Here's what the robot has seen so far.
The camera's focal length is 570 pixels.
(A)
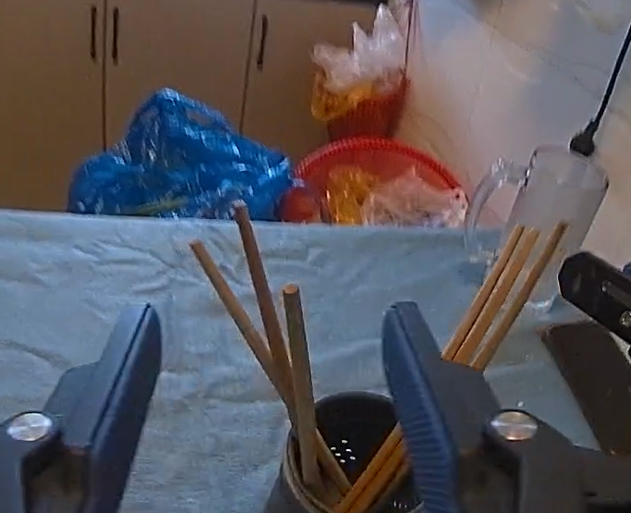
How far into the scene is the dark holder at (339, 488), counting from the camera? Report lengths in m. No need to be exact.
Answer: 0.31 metres
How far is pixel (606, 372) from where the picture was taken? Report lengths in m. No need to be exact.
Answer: 0.48 metres
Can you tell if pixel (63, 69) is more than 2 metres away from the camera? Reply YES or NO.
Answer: NO
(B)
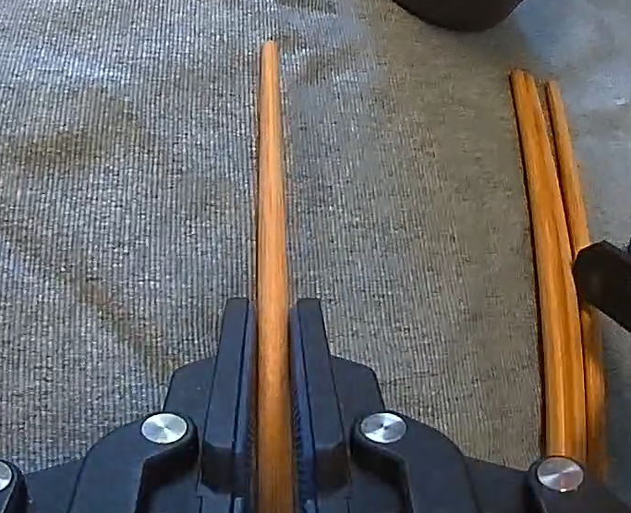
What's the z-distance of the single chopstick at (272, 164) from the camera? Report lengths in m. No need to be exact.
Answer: 0.14 metres
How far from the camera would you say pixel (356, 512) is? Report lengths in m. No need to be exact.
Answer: 0.07 metres
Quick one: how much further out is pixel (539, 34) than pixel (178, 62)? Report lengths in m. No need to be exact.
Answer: 0.06 metres
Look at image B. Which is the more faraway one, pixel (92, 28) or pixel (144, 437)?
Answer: pixel (92, 28)
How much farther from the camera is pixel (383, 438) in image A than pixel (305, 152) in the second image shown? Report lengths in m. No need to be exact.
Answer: 0.15 metres
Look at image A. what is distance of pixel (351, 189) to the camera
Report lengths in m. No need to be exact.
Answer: 0.99 metres
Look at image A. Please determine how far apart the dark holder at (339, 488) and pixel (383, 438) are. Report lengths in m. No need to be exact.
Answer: 0.04 metres
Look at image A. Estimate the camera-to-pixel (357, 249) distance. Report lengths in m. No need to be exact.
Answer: 0.58 metres
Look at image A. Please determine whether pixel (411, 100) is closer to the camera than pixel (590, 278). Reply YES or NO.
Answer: NO
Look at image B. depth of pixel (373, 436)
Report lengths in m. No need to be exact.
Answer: 0.08 metres
